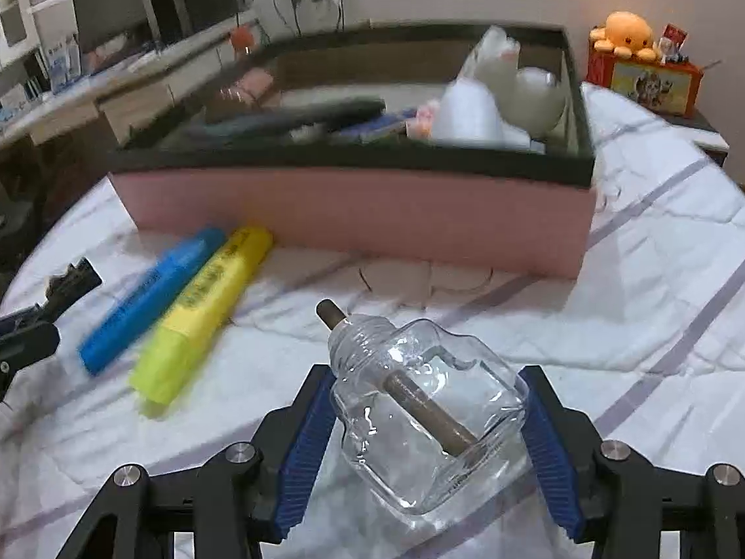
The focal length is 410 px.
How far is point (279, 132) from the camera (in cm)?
21.9
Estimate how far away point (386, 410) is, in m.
0.103
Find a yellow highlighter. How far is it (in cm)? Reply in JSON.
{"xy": [182, 337], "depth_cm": 14.0}
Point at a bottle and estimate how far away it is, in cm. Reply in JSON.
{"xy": [426, 402], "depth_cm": 10.3}
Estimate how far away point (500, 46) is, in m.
0.203
